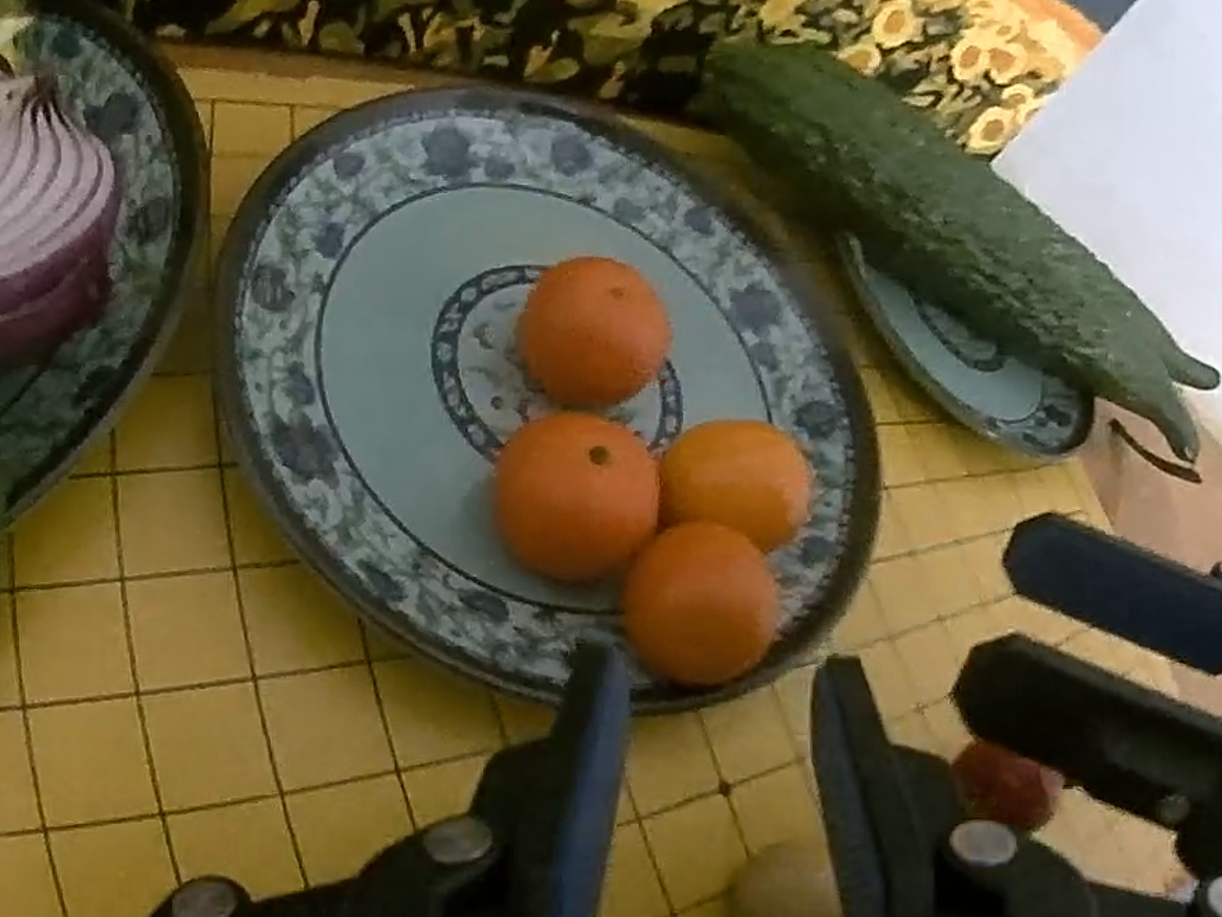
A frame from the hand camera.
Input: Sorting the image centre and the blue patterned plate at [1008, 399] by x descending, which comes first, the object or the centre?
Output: the object
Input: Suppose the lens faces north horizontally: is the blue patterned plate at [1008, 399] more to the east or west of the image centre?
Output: east
